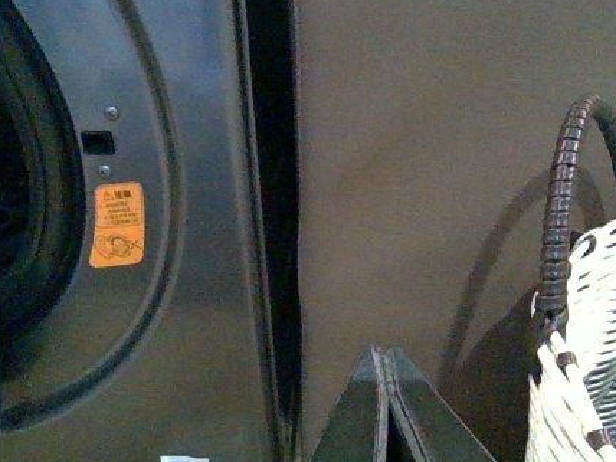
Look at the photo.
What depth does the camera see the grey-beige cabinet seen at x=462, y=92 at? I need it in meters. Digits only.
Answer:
0.329
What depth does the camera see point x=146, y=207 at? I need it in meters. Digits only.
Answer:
0.366
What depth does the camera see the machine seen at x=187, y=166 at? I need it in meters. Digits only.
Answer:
0.348
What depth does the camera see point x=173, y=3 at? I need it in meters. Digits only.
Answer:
0.297
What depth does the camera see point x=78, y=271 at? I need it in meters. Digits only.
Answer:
0.398
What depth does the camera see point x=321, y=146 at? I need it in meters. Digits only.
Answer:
0.356
